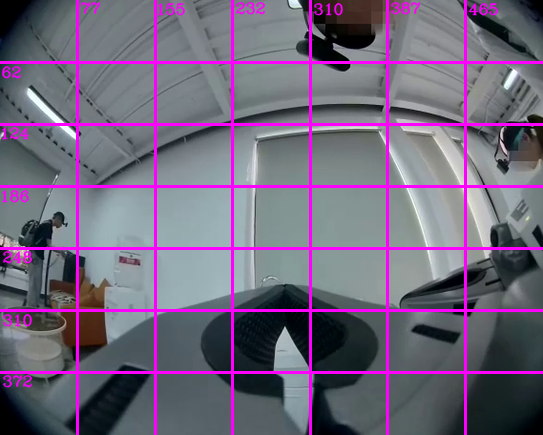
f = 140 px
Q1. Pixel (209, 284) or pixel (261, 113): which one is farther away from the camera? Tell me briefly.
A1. Pixel (261, 113), it's more distant.

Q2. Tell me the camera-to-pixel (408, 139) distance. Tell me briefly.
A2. Estimated at 1.06 meters.

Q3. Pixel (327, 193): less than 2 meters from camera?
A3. Yes.

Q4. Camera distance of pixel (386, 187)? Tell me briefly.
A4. I'd say 1.10 meters.

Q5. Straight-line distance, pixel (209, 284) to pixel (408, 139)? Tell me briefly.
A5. approx 2.34 meters

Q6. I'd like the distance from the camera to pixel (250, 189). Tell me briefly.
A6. Its depth is about 1.26 meters.

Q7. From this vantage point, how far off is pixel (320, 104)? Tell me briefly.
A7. Approximately 1.29 meters.

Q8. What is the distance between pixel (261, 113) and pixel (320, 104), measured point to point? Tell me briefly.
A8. Best guess: 0.67 meters.

